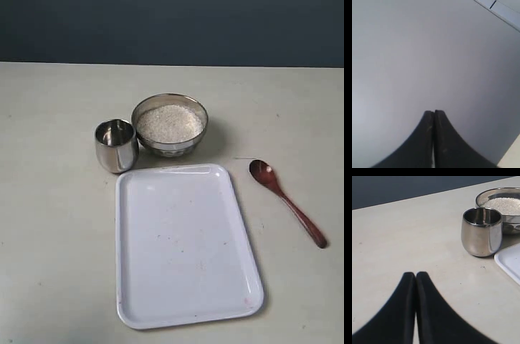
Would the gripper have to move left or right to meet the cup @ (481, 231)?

right

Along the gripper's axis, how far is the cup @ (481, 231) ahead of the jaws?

27.4 cm

